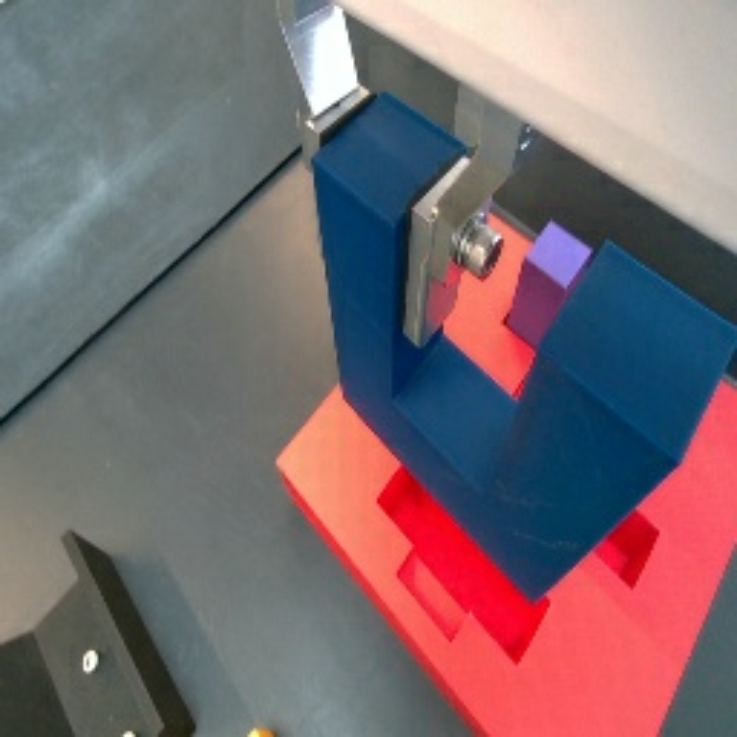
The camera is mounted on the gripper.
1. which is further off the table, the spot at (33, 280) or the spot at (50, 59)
The spot at (50, 59)
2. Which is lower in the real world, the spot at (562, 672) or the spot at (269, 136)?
The spot at (269, 136)
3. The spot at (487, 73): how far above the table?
28.1 cm
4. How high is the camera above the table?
32.5 cm
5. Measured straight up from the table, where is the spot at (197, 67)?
7.4 cm
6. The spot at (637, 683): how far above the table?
5.4 cm
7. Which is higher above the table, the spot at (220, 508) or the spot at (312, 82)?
The spot at (312, 82)
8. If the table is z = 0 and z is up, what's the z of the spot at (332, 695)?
0.0 cm
